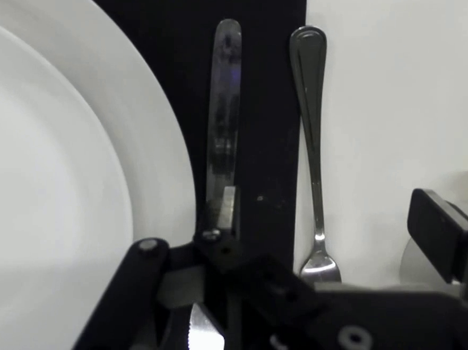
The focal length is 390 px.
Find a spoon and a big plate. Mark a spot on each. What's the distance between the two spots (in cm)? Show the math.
Spoon: pixel (313, 143), depth ~ 20.5 cm
Big plate: pixel (158, 154), depth ~ 17.4 cm
Gap in the image plane ~ 7.4 cm
Depth gap = 20.5 - 17.4 = 3.1 cm
Distance = sqrt(gap in the image plane**2 + depth gap**2) = sqrt(7.4**2 + 3.1**2) = 8.0 cm
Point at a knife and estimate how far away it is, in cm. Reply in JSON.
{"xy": [225, 106], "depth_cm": 19.3}
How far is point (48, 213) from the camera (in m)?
0.187
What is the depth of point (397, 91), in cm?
20.4
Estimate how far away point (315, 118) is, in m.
0.201
